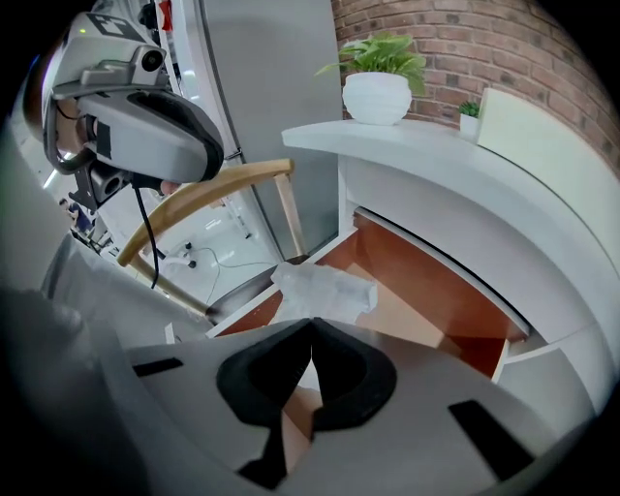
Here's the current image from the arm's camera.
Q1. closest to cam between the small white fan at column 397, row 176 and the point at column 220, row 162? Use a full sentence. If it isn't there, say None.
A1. None

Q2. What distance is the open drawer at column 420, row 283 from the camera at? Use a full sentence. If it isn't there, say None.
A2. From the viewpoint of this photo, the open drawer at column 420, row 283 is 7.0 inches away.

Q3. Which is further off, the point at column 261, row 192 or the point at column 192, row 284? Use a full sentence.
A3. Comparing the point at column 192, row 284 and the point at column 261, row 192, the more distant object is the point at column 192, row 284.

